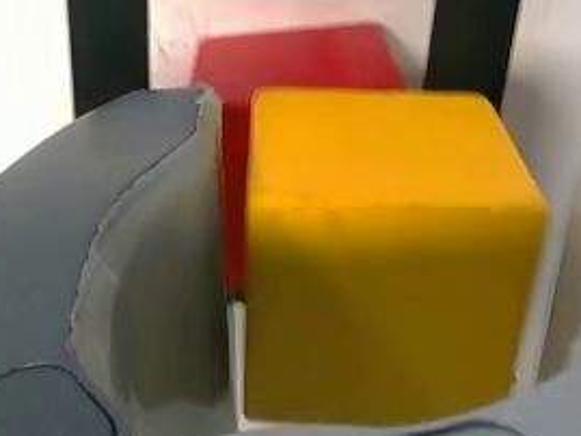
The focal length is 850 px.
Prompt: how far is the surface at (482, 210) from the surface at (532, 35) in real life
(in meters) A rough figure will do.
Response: Around 0.08 m, point to point.

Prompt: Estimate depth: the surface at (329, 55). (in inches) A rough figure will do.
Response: 7 in, roughly.

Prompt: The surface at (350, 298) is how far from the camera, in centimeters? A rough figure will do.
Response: The depth is 12 cm.

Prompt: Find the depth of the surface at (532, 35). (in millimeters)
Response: It's about 186 mm away.

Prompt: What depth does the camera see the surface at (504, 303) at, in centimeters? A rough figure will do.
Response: That's 12 cm.

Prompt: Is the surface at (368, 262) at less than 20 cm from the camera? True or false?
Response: True

